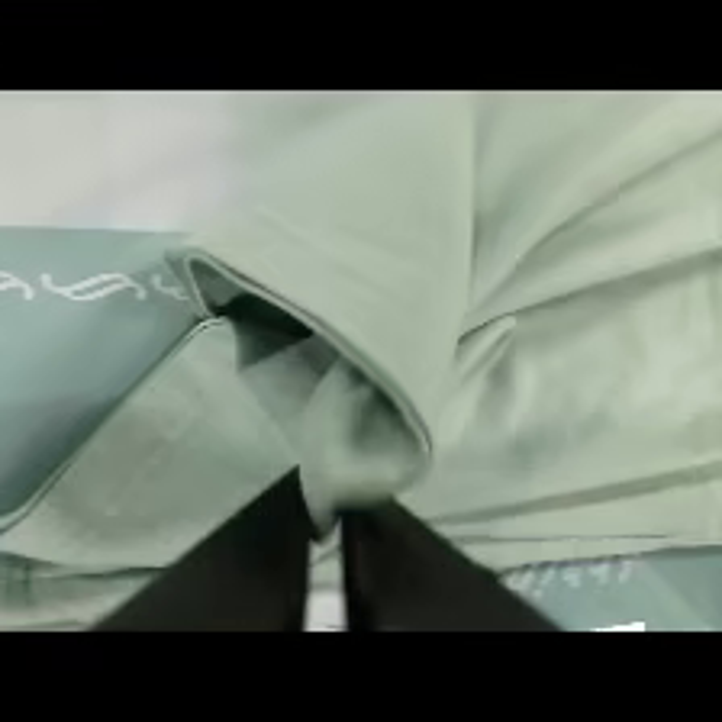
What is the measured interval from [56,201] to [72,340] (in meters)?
0.04

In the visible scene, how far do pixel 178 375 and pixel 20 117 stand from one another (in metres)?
0.10

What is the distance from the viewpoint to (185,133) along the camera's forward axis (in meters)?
0.26

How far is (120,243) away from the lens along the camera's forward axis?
0.26 meters

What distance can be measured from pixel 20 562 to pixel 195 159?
146 mm

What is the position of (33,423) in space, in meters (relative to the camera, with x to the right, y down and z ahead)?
(-0.098, 0.016, 0.250)

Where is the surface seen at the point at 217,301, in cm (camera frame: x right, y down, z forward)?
(-4.1, -2.5, 26.8)

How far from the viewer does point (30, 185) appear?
0.24 m

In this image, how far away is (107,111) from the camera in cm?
25.3

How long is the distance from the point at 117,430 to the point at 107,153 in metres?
0.09

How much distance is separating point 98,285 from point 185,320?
31mm

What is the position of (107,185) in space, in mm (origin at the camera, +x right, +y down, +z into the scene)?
(-75, -62, 254)

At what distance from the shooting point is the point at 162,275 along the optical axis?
26.3 centimetres

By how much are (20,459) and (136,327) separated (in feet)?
0.19

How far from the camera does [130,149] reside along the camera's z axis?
0.842 ft

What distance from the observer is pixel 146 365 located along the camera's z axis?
263 mm

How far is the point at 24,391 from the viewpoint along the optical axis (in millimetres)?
248

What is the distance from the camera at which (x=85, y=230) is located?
0.828 ft
